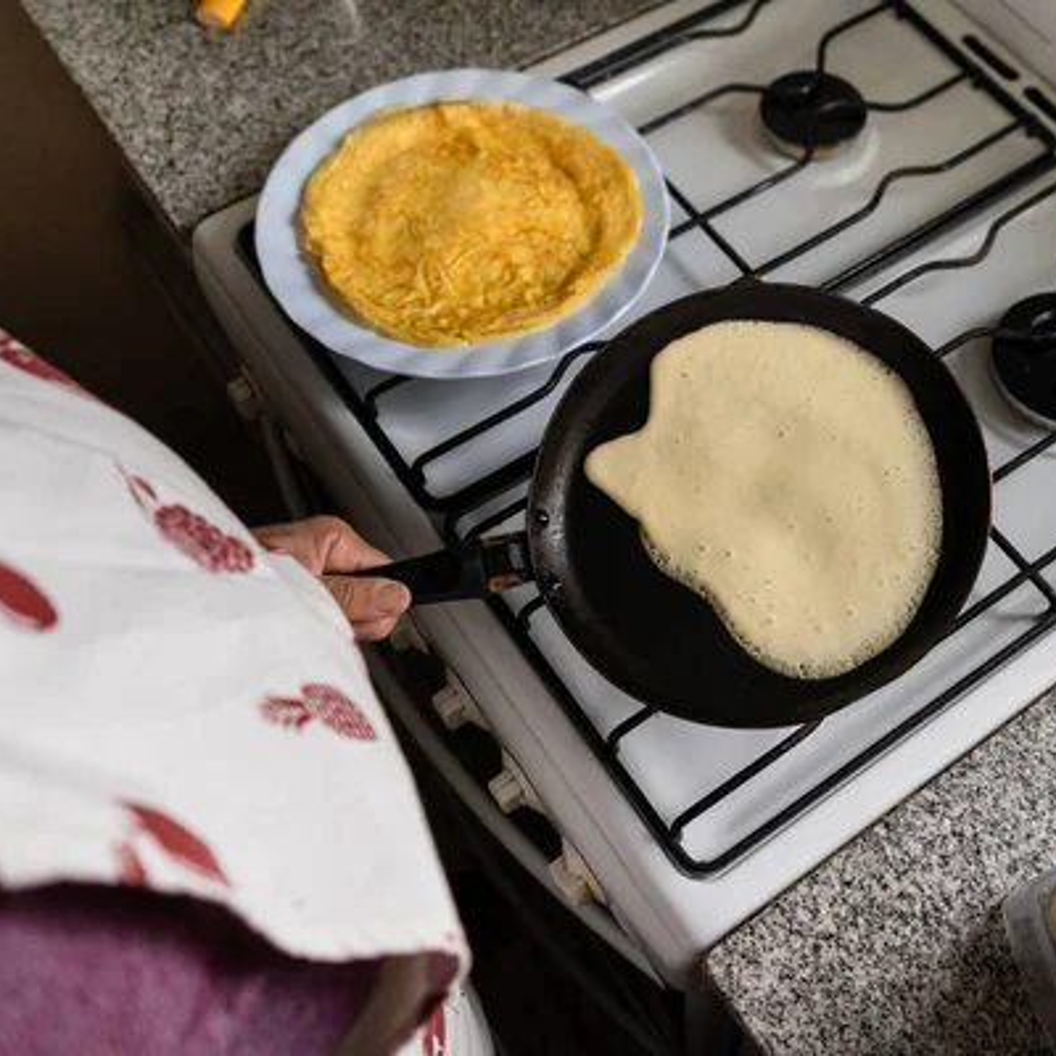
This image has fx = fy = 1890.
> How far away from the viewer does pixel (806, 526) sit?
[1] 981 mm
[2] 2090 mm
[1]
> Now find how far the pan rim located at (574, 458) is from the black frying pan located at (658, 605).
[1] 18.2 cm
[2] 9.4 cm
[2]
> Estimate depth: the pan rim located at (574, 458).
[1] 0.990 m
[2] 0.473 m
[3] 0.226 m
[1]
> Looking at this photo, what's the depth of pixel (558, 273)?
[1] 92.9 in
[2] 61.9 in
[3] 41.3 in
[3]
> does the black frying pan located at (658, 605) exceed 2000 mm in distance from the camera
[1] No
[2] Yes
[1]
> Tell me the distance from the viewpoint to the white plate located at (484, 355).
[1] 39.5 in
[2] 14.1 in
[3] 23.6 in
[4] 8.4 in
[1]
